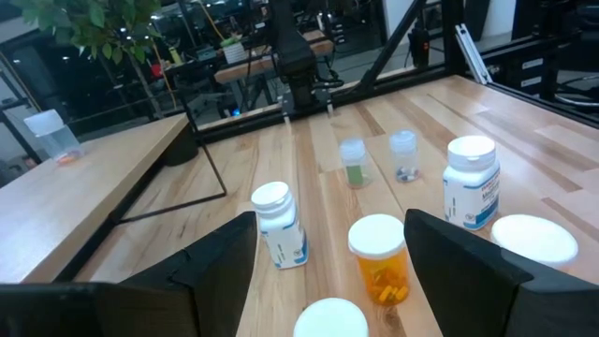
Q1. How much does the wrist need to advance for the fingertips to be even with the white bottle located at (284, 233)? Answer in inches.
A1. About 6.4 in along the axis.

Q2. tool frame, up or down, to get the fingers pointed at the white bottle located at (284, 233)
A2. Go down.

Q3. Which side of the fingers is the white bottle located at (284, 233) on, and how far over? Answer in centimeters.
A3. Approximately 2.9 cm left.

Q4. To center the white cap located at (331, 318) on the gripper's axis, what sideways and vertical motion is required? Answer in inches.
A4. Shift 0.3 in right and 3.6 in down.

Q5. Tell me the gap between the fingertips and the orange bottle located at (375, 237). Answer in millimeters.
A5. 134 mm in a straight line.

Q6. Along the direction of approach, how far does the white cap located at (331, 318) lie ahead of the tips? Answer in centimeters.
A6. About 4.5 cm, forward only.

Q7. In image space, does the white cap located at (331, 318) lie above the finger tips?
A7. No.

